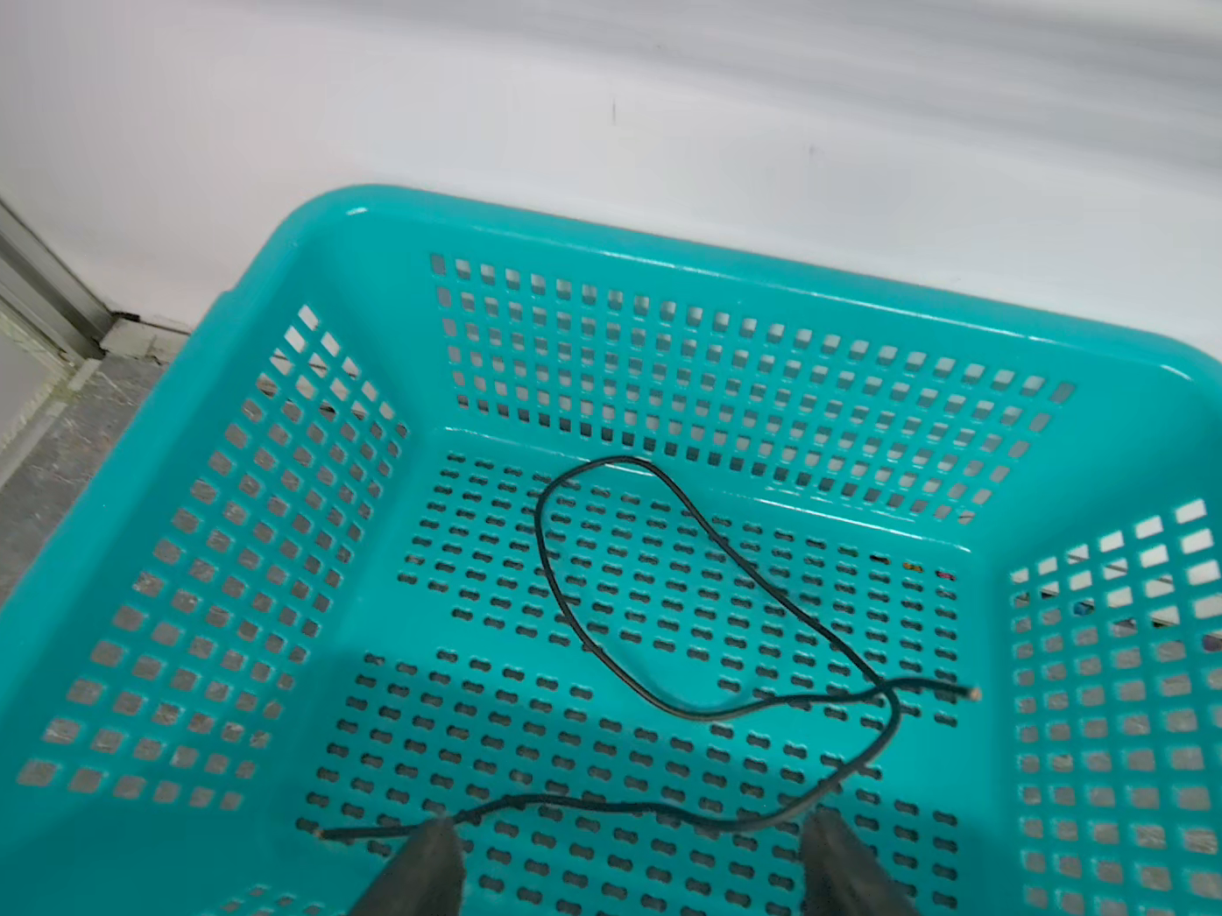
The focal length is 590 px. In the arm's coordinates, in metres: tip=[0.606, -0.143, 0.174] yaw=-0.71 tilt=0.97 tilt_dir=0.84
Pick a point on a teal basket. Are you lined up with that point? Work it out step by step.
Teal basket: at (674, 255)
Going straight down, the gripper lands at: (600, 863)
Error right in the picture ≈ 0.026 m
Error up in the picture ≈ 0.182 m
Picture right, in the arm's axes = (cos(yaw), sin(yaw)) = (cos(-0.71), sin(-0.71)) = (0.758, -0.652)
Picture up, in the arm's axes = (-sin(yaw), cos(yaw)) = (0.652, 0.758)
Move = error right * picture right + error up * picture up = 0.026 * (0.758, -0.652) + 0.182 * (0.652, 0.758) = (0.138, 0.121) m
New position = tip + move = (0.606, -0.143) + (0.138, 0.121) = (0.744, -0.022) m
Length of the move = sqrt(0.138^2 + 0.121^2) = 0.184 m
Lined up (within 0.02 m)? 0.184 >= 0.02, so no
